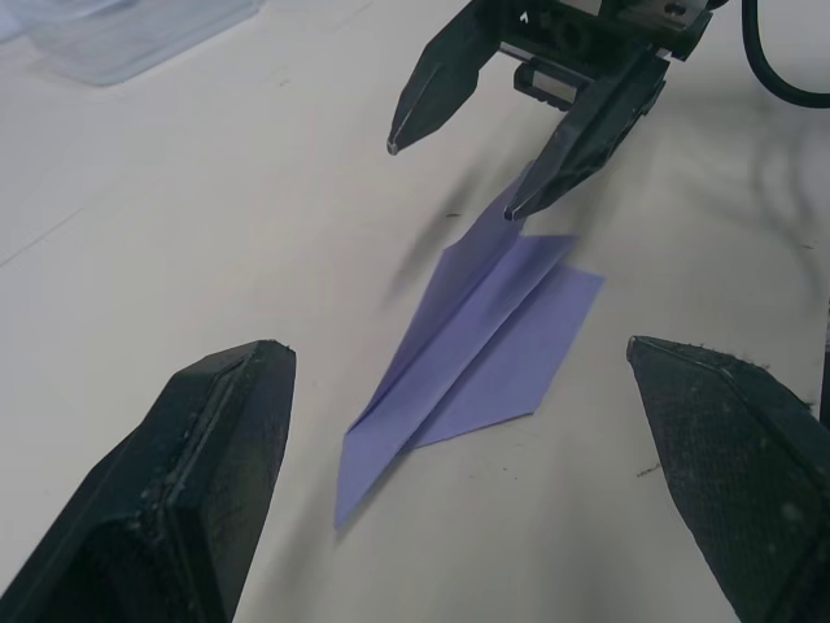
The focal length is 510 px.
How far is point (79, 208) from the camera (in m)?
0.308
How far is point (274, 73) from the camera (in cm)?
40.3
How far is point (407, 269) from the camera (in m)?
0.232
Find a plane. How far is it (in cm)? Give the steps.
Pixel: (481, 338)
Opposite edges: (402, 339), (534, 411)
Apparent size = sqrt((534 - 402)**2 + (411 - 339)**2) = 150 px
True size ~ 5.8 cm
Depth = focal length * true size / apparent size = 510 * 5.8 / 150 = 19.7 cm
